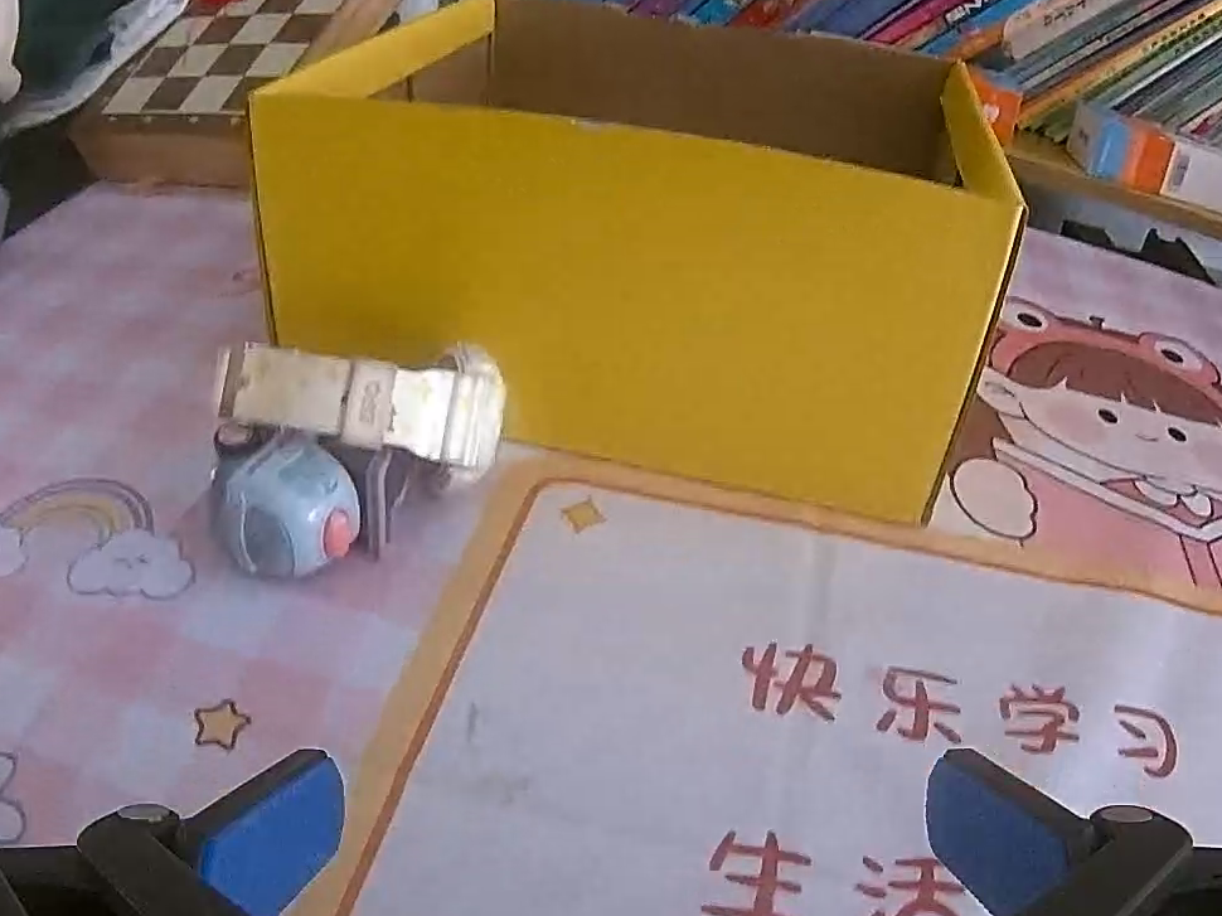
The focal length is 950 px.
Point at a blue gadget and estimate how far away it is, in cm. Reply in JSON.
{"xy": [284, 517], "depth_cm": 24.4}
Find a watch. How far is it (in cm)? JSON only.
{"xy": [359, 410], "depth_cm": 24.3}
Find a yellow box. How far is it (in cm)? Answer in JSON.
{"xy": [636, 265], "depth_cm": 26.6}
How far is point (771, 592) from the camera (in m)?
0.279
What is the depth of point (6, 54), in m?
0.410
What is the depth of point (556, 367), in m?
0.297
